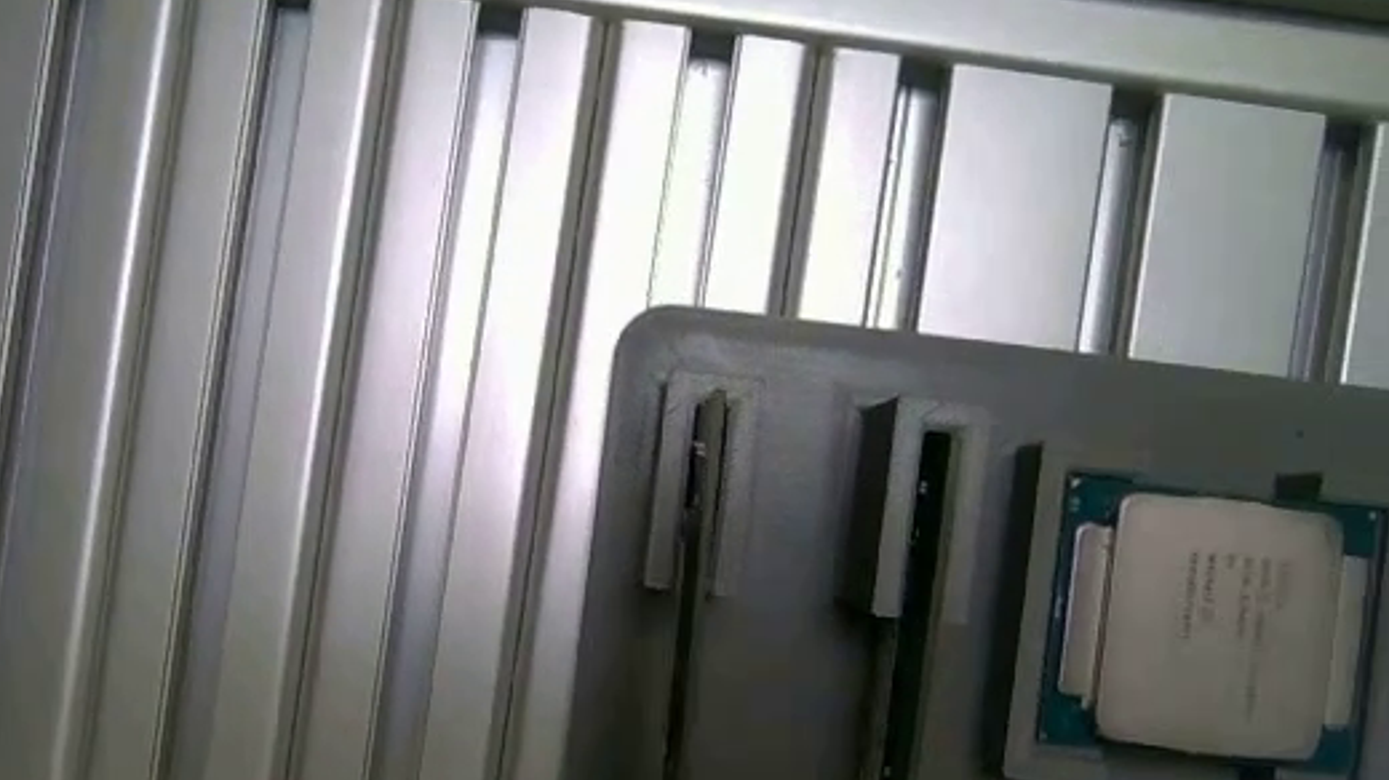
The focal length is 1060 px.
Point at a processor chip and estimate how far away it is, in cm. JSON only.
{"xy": [1222, 597], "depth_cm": 17.5}
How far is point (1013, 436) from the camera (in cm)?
18.7
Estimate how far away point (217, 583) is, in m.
0.199
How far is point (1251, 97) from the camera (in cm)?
19.3
